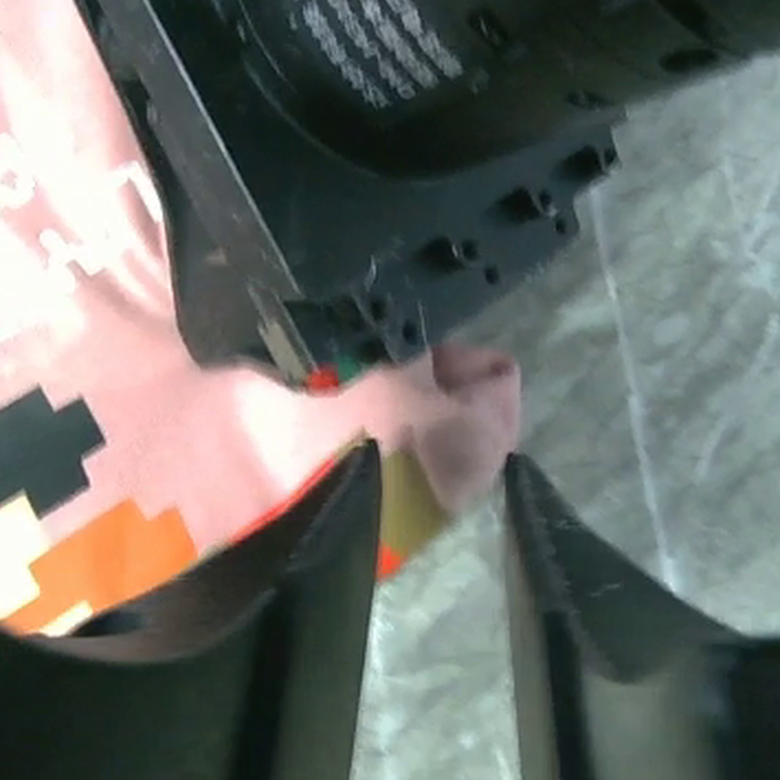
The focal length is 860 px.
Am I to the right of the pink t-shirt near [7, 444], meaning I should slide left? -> Yes
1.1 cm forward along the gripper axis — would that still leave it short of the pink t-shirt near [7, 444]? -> Yes
